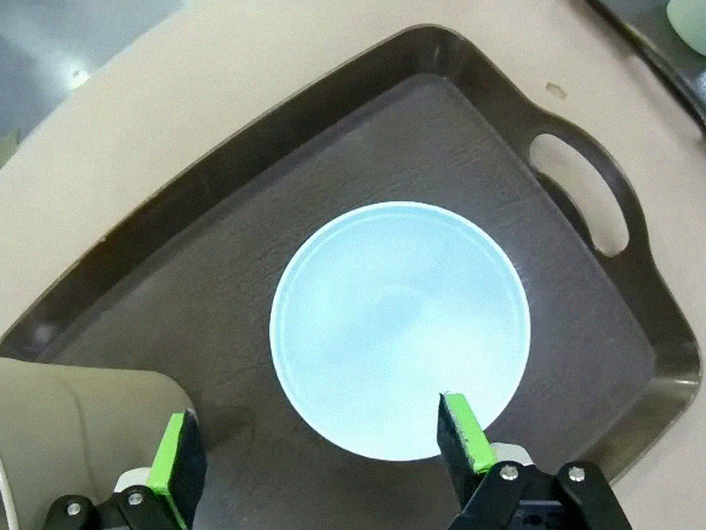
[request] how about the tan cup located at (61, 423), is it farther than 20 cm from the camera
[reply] no
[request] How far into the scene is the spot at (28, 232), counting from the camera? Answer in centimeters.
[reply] 27.6 cm
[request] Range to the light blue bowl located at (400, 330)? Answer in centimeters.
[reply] 19.5 cm
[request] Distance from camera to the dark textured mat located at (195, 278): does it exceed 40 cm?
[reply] no
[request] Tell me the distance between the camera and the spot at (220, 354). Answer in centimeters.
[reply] 24.5 cm
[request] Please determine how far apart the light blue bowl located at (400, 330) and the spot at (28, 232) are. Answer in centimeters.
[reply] 29.0 cm
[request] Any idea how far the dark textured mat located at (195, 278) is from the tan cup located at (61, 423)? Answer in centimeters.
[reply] 14.2 cm
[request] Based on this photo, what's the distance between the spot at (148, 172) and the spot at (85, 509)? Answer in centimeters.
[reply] 24.0 cm
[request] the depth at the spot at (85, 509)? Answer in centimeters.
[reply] 8.2 cm
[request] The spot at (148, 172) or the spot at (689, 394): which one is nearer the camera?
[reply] the spot at (689, 394)
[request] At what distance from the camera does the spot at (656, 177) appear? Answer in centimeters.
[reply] 25.2 cm
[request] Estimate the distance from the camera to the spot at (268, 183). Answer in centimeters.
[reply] 26.1 cm
